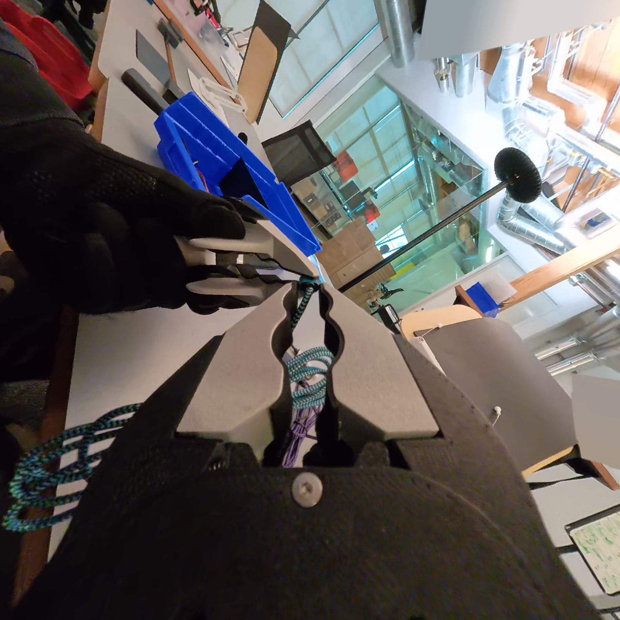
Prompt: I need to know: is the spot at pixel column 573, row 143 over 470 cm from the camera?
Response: No.

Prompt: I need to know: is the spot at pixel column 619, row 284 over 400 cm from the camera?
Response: No.

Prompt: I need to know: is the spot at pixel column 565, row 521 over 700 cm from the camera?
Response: No.

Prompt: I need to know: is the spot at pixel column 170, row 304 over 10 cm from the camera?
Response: Yes.

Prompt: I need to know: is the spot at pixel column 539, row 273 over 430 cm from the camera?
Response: No.

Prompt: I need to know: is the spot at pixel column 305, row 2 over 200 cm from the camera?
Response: Yes.

